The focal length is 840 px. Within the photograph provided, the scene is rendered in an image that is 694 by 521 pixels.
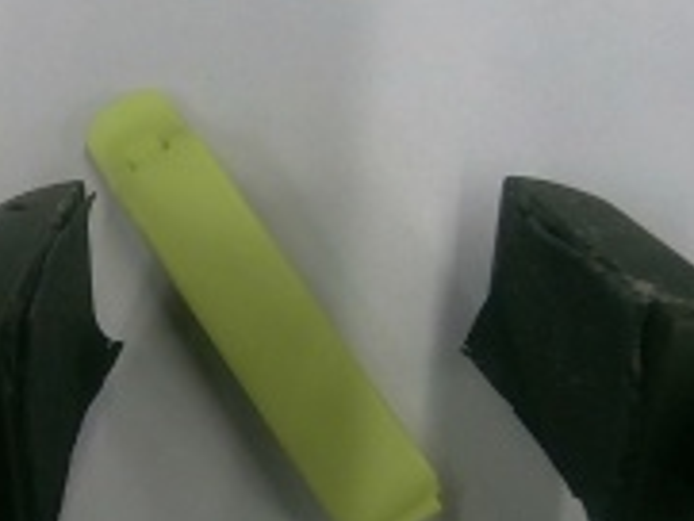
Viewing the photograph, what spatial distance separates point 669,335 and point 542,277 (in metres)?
0.02

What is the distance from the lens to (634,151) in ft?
0.38

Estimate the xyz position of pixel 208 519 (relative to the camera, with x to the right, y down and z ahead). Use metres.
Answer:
(-0.017, 0.032, 0.103)

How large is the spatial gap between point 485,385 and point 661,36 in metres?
0.05

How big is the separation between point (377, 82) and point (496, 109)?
0.02 m

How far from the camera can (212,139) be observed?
113 millimetres

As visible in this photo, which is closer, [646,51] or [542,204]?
[542,204]

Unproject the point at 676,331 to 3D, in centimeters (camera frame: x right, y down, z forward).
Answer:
(2.6, 0.6, 7.0)

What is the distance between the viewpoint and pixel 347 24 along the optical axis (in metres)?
0.12

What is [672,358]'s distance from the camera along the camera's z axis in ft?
0.23

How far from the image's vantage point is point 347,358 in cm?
9.7

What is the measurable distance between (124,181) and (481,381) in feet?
0.17

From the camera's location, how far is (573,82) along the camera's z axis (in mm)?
117

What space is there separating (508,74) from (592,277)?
0.155ft

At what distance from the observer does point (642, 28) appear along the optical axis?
119 mm

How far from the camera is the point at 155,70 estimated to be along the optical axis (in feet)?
0.38

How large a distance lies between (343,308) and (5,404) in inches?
2.04

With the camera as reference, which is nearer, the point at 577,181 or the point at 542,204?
the point at 542,204

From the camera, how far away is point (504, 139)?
115mm

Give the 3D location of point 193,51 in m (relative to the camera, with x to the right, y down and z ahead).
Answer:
(-0.022, -0.030, 0.116)

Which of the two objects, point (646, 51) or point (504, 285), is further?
point (646, 51)
